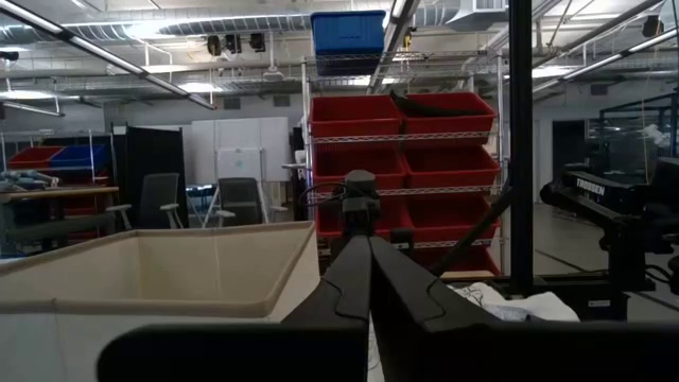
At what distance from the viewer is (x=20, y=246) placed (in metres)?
3.259

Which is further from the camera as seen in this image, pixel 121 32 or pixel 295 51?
pixel 295 51

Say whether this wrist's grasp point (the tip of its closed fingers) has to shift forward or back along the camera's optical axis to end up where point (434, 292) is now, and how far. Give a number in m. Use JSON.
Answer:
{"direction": "back", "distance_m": 0.040}

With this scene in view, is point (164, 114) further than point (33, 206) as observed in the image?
Yes

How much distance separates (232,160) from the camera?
16.434 ft

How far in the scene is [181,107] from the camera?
5.194 metres

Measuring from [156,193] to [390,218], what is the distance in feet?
9.220

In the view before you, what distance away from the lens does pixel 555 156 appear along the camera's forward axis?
5119 mm

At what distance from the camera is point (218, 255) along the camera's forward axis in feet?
1.592

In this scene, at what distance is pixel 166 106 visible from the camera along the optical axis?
520.3 cm

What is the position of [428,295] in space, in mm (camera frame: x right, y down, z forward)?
(17, 20, 68)

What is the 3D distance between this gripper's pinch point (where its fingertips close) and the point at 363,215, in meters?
0.482

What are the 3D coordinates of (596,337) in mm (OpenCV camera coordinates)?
(27, 15, 36)

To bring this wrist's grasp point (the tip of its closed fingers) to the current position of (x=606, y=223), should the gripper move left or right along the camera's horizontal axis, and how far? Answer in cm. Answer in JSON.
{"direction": "right", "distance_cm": 58.3}

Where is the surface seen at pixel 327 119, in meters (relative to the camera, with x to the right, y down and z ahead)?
(-0.102, -0.511, 2.337)

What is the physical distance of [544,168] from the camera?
511.5 cm

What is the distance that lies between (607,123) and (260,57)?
5.112 metres

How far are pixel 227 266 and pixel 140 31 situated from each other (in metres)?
4.098

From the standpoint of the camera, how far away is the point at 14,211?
3.472 meters

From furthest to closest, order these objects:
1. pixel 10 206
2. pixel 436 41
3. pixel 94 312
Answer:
1. pixel 436 41
2. pixel 10 206
3. pixel 94 312

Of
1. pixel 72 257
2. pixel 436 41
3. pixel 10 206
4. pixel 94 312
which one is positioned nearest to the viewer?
pixel 94 312

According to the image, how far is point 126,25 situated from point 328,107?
269.9 cm

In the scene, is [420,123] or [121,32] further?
[121,32]

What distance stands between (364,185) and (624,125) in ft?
19.840

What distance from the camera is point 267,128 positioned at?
5050 millimetres

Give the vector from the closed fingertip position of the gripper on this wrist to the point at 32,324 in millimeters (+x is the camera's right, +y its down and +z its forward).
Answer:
(-218, 68, 119)

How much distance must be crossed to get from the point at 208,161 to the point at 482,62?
4.140 m
